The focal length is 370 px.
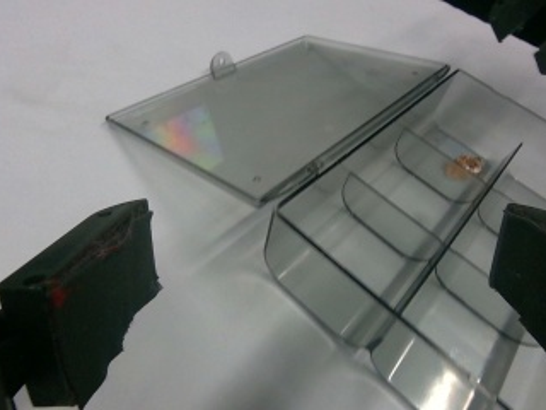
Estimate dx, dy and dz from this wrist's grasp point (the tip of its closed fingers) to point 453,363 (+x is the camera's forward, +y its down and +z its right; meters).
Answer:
(0.004, 0.043, 0.044)

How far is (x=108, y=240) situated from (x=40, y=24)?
270 millimetres

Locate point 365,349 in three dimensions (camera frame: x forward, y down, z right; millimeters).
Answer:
(150, 59, 38)

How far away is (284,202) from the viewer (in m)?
0.146

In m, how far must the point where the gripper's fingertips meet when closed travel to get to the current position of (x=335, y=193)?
0.097

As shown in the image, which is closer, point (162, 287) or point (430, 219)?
point (162, 287)

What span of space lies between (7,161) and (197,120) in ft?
0.331

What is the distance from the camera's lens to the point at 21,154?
0.641 feet

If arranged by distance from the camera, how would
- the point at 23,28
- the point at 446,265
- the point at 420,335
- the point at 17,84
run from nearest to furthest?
the point at 420,335, the point at 446,265, the point at 17,84, the point at 23,28

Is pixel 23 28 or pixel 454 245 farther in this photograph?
pixel 23 28

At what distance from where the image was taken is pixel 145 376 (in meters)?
0.141

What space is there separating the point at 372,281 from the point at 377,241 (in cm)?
2.5

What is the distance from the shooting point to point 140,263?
3.34 inches

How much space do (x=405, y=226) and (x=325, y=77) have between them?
0.142 metres

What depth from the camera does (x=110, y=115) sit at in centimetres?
22.2

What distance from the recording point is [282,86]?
0.270 meters

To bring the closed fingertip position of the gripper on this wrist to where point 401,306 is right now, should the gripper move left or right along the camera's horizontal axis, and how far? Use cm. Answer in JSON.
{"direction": "right", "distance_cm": 4.0}

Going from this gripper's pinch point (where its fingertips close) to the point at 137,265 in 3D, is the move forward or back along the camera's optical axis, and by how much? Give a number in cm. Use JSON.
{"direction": "back", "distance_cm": 2.9}

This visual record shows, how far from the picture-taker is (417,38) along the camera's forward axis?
35.8cm

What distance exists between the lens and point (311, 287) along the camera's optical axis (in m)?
0.153

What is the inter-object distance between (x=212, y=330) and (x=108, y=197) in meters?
0.086

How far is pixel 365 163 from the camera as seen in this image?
227 mm

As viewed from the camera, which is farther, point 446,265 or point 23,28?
point 23,28

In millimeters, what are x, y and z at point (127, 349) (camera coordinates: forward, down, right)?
(146, 56, -57)

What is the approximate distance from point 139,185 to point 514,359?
20.1 centimetres

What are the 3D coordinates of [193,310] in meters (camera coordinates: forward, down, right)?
(0.159, 0.045, -0.034)

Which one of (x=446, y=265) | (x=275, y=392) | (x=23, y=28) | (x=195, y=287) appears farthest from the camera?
(x=23, y=28)
